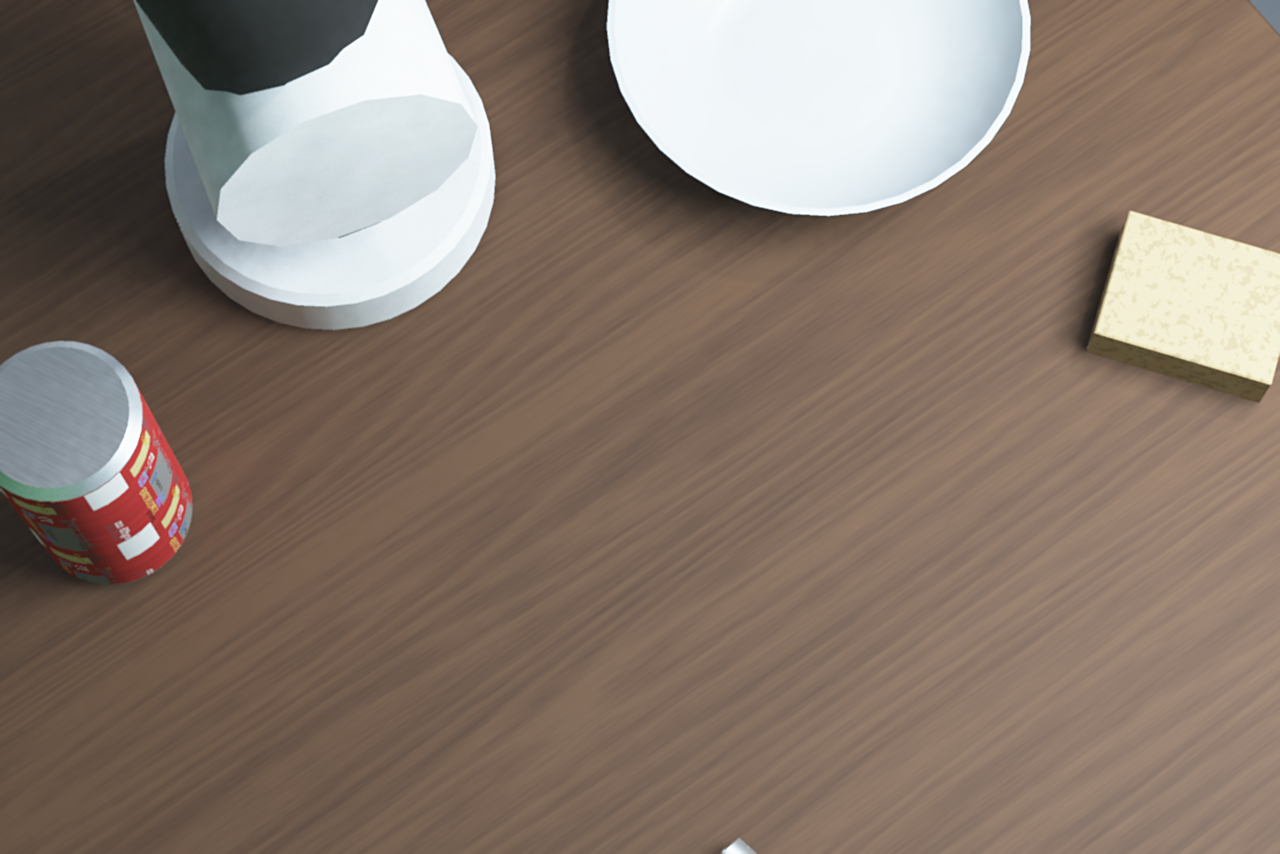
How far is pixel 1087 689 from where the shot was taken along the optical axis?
1.068 meters

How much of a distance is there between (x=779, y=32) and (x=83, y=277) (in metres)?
0.334

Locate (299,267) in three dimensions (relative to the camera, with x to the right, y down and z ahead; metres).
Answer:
(-0.147, -0.069, 1.097)

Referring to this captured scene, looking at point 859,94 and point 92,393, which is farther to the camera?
point 859,94

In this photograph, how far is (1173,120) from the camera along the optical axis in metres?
1.157

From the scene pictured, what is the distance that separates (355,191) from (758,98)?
220 millimetres

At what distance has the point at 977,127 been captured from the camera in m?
1.123

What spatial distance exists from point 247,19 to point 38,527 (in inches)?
9.29

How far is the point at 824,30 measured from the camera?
1169 mm

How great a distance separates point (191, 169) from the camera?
3.652ft

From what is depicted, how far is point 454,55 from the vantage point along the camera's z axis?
3.840 feet

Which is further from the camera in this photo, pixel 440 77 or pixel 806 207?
pixel 806 207

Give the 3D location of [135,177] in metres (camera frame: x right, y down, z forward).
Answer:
(-0.228, -0.113, 1.150)

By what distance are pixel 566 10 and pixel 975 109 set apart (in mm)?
195

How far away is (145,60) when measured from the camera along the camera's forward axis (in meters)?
1.171

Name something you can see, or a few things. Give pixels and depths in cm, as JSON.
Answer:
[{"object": "box", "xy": [1191, 307], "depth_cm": 110.0}]

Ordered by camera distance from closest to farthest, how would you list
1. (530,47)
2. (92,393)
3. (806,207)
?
1. (92,393)
2. (806,207)
3. (530,47)

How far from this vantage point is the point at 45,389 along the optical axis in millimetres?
985
